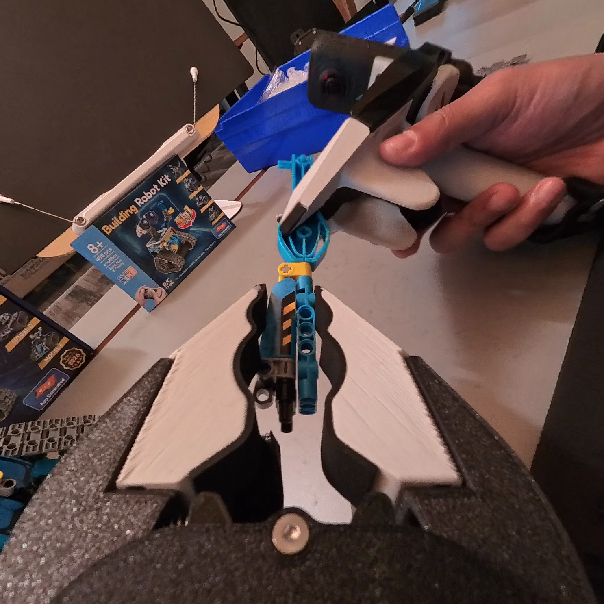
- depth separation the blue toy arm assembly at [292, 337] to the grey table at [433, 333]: 9.6 cm.
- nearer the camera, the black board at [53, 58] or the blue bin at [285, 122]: The black board.
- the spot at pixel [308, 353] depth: 12.6 cm.
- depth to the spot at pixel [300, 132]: 54.5 cm.
